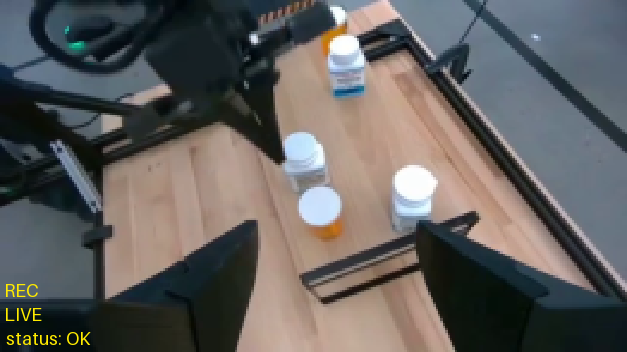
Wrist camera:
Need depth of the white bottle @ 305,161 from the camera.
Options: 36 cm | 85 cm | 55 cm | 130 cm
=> 36 cm
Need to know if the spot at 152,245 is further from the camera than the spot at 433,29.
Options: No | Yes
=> No
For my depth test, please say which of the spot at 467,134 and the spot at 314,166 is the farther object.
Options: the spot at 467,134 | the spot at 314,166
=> the spot at 467,134
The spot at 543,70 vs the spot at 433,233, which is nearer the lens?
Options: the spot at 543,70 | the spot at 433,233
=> the spot at 433,233
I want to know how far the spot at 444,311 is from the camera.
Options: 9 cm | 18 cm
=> 9 cm
